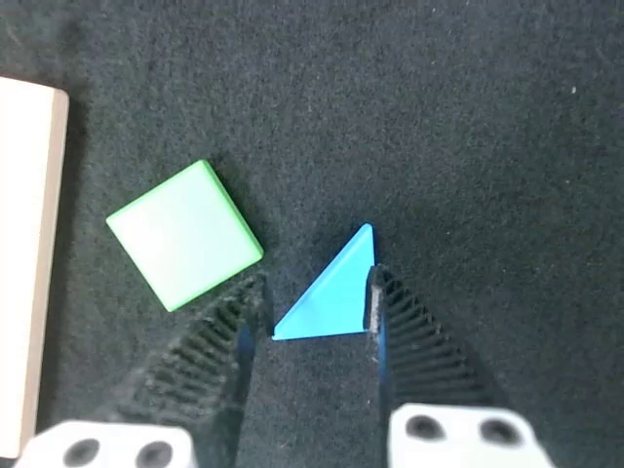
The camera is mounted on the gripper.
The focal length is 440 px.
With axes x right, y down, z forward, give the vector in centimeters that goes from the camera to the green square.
(-3.6, 0.3, 13.5)
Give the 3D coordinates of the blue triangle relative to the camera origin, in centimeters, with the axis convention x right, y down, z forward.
(0.7, 2.6, 14.0)
